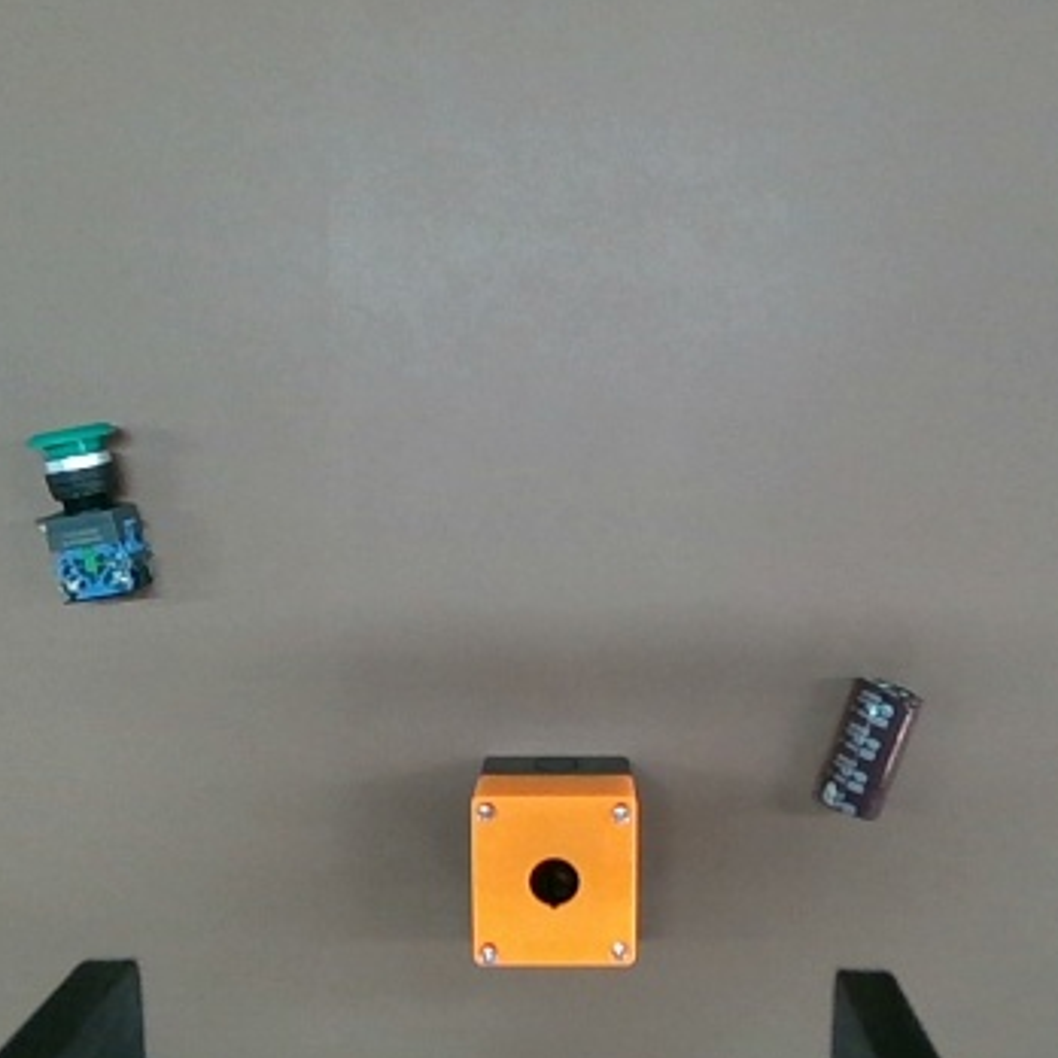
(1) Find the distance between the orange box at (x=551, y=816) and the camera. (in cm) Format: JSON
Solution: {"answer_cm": 51.4}
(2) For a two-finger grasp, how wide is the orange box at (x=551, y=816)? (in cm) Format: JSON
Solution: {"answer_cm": 7.2}
